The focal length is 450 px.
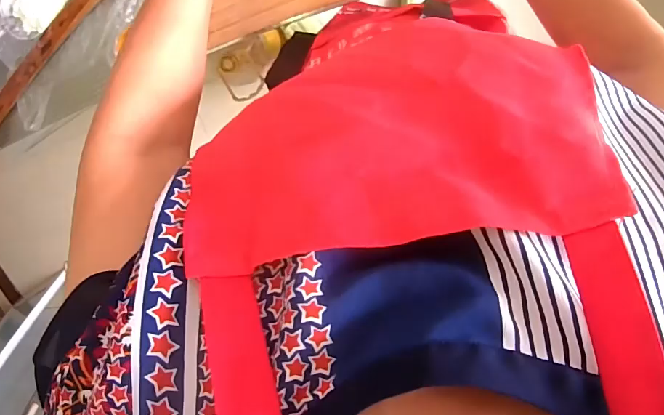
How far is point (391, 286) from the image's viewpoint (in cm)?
16.6

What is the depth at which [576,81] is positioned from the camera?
0.660ft

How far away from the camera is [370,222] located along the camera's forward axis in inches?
7.04

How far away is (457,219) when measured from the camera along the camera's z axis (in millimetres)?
168

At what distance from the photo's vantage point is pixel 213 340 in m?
0.171

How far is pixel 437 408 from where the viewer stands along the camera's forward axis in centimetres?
14.1

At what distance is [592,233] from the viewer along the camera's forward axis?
0.491 feet

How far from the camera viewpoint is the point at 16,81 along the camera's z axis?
1.774ft

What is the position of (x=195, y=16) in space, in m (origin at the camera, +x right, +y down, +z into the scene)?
(-0.112, -0.152, 0.326)

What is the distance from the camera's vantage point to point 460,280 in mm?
160

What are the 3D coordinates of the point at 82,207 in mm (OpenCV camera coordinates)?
(-168, 5, 271)
